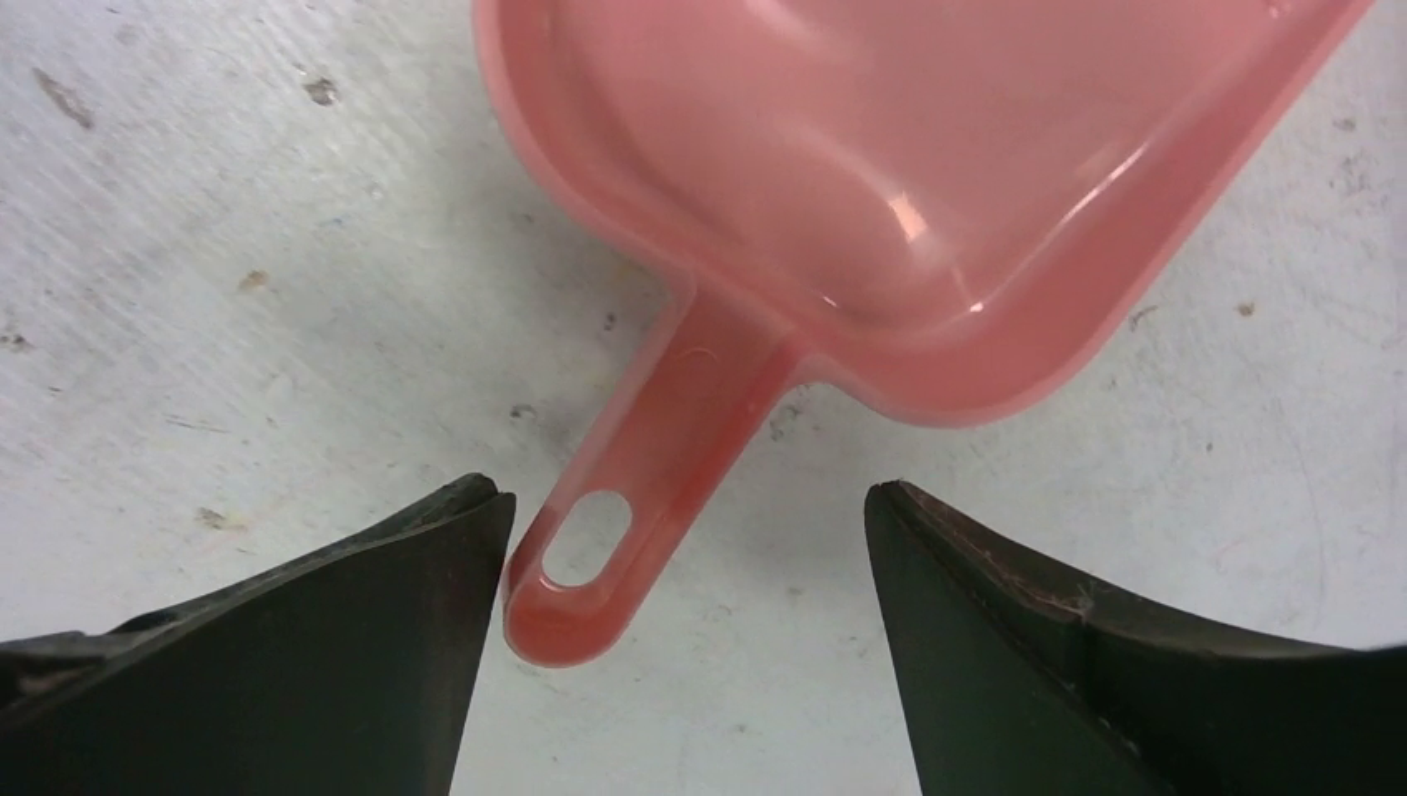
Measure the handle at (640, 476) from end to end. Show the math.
Physical size: about 8.0 cm
Edge pixels: (519, 655), (751, 313)
Size in the image = sqrt((751 - 519)^2 + (655 - 313)^2) = 413 px
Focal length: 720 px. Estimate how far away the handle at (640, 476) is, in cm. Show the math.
Depth = focal length * physical size / size in the image = 720 * 8.0 / 413 = 13.9 cm
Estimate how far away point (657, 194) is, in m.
0.15
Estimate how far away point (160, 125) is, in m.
0.13
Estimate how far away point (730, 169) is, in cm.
14.9
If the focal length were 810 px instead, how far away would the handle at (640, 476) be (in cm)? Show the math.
Depth = focal length * physical size / size in the image = 810 * 8.0 / 413 = 15.7 cm
